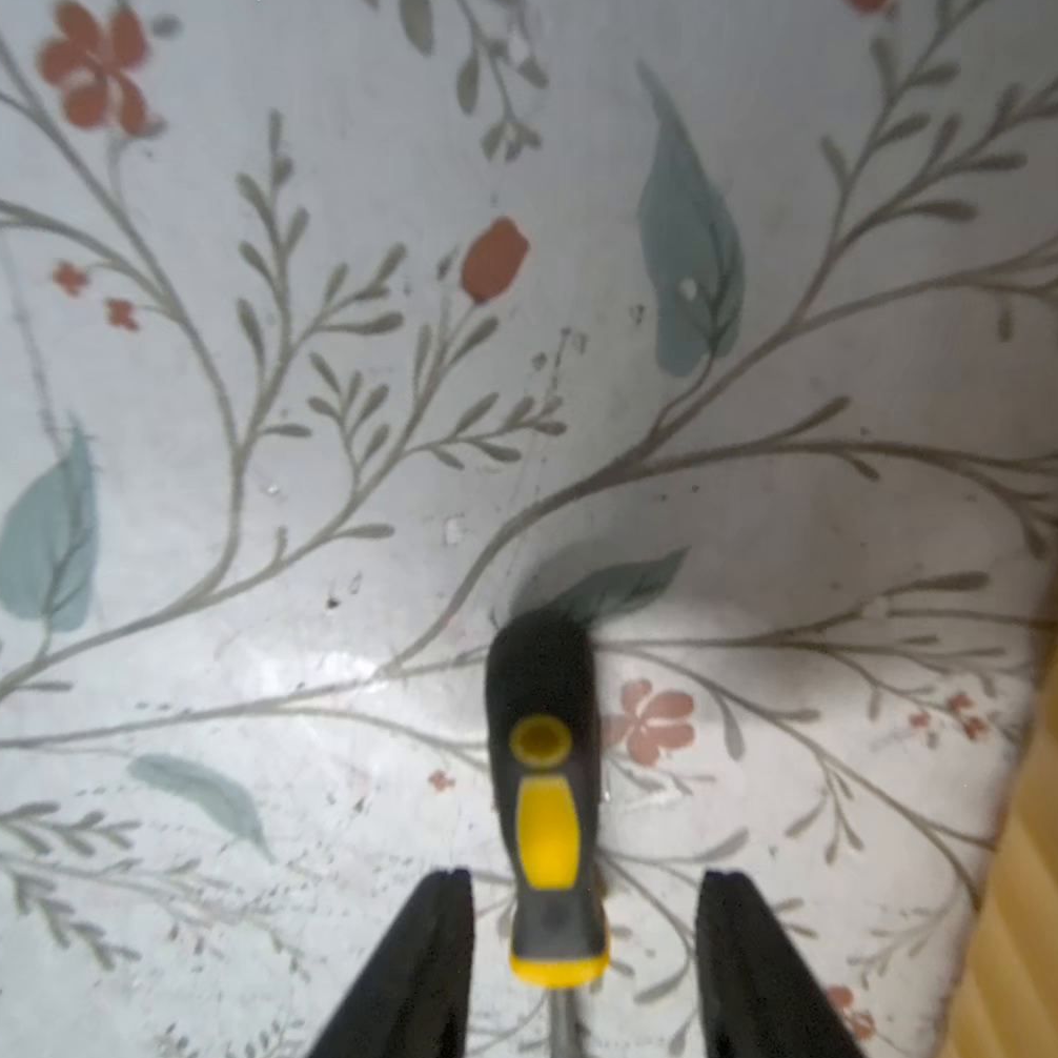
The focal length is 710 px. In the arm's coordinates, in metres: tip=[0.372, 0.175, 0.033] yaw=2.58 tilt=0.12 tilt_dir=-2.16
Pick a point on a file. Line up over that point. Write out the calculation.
File: pixel (544, 827)
Spot straight below the gripper: (598, 852)
Error right in the picture ≈ -0.007 m
Error up in the picture ≈ 0.006 m
Picture right, in the arm's axes = (cos(yaw), sin(yaw)) = (cos(2.58), sin(2.58)) = (-0.846, 0.533)
Picture up, in the arm's axes = (-sin(yaw), cos(yaw)) = (-0.533, -0.846)
Move = error right · picture right + error up · picture up = -0.007 · (-0.846, 0.533) + 0.006 · (-0.533, -0.846) = (0.003, -0.009) m
Goal = tip + move = (0.372, 0.175) + (0.003, -0.009) = (0.375, 0.166) m
Distance to move = √(0.003² + (-0.009)²) = 0.009 m
Lined up to begin with (within 0.02 m)? 0.009 < 0.02, so yes
